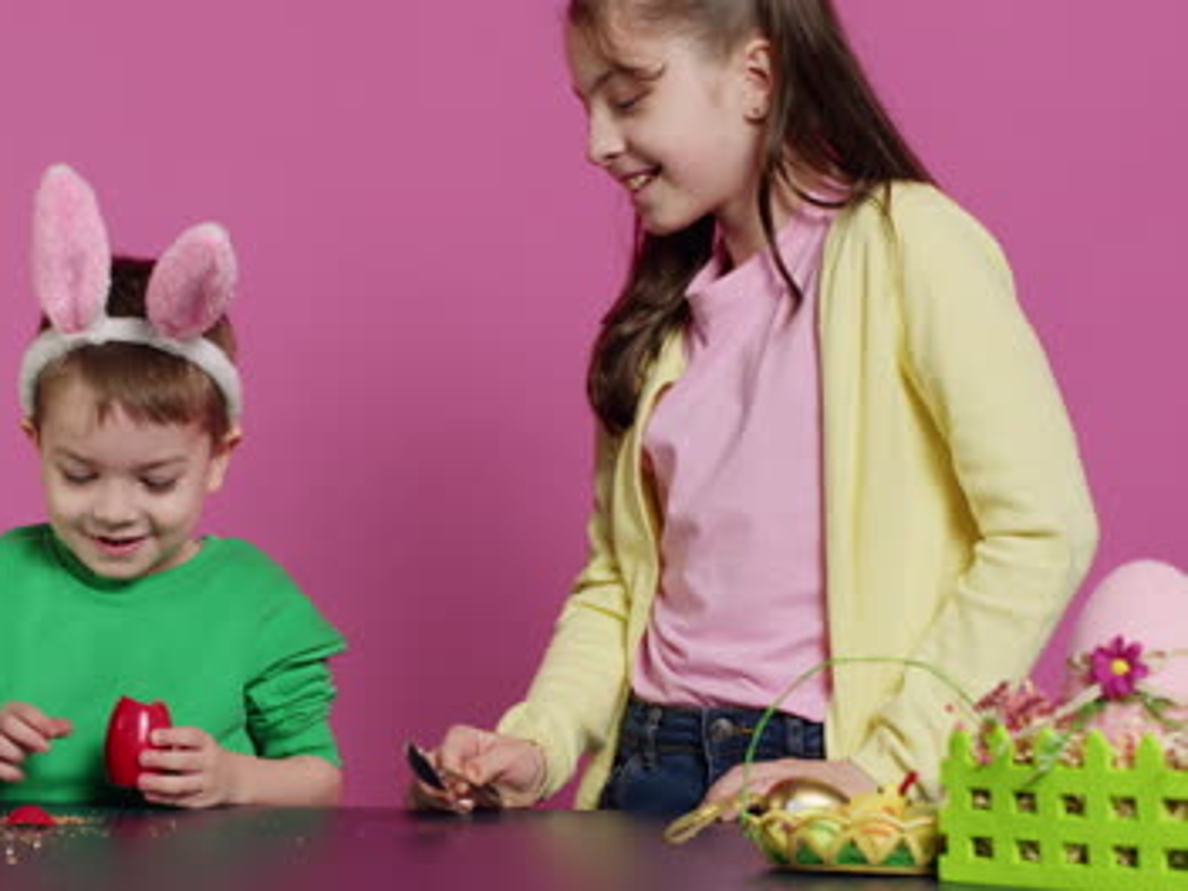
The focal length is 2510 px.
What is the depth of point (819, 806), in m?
1.40
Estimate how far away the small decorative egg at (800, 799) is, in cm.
144.1
